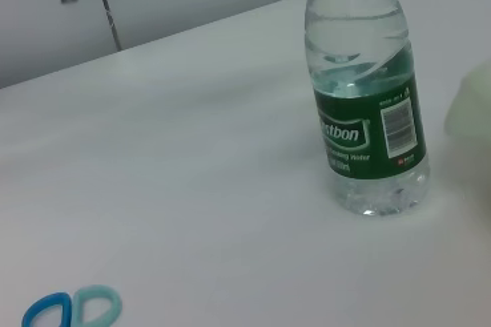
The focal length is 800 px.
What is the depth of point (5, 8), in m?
0.820
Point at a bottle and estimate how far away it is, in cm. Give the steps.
Location: (358, 43)
Endpoints: (309, 71), (411, 54)
Apparent size = √((411 − 309)² + (71 − 54)²) = 103 px
Physical size ≈ 5.8 cm
Distance from the camera = focal length × physical size / apparent size = 800 × 5.8 / 103 = 45.0 cm
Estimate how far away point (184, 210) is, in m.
0.530
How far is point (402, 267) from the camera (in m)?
0.433
